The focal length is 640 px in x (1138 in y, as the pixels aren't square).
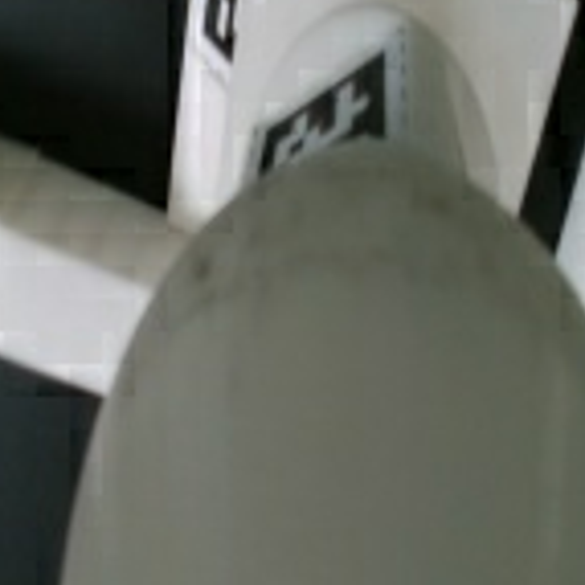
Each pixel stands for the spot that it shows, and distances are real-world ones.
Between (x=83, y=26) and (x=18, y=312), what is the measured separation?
4.7cm

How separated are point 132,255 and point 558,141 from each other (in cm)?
11.8

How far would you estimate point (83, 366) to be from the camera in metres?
0.168

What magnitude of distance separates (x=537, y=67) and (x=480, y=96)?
1.3 centimetres

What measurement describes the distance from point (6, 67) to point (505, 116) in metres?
0.133

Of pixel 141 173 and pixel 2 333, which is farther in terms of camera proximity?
pixel 141 173

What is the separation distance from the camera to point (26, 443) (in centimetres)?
21.1

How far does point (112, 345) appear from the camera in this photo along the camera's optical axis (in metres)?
0.166

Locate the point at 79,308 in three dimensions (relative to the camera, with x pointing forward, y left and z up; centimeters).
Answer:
(16.4, 5.4, -0.2)

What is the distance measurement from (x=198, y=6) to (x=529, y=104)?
8.5cm

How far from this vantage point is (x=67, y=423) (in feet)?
0.684

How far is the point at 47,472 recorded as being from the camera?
0.700 ft

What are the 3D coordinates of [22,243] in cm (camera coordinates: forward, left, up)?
(16.1, 6.6, 0.7)

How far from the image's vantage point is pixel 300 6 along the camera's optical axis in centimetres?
15.8

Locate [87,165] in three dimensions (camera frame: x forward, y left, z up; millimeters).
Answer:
(188, 59, 20)

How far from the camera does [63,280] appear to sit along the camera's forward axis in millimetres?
163

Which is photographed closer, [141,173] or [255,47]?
[255,47]

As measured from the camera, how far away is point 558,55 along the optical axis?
0.492 ft

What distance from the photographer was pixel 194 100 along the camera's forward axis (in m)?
0.176
